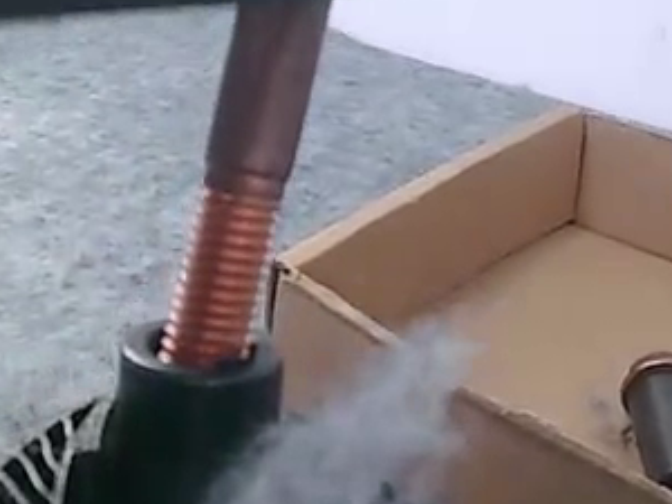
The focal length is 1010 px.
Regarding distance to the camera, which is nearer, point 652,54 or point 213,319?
point 213,319

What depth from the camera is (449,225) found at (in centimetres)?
28.1

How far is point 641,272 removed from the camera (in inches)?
12.54

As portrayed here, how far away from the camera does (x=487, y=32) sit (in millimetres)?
452

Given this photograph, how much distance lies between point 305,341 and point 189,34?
0.29 metres

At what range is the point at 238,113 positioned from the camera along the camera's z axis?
0.11 metres

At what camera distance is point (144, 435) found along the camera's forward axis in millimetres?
111

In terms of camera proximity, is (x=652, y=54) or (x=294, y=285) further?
(x=652, y=54)

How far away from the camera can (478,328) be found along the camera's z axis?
281mm

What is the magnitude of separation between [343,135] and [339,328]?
0.19 metres

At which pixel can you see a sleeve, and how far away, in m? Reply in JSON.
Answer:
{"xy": [187, 458], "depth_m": 0.110}

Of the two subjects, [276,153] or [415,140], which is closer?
[276,153]

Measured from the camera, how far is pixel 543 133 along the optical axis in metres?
0.31

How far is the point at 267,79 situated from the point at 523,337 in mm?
187

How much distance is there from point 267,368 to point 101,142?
0.27 metres

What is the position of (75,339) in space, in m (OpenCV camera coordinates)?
(-0.068, 0.023, 0.259)

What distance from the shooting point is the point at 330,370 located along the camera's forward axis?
21.7cm

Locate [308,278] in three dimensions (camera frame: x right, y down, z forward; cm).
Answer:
(-0.6, 0.6, 21.8)
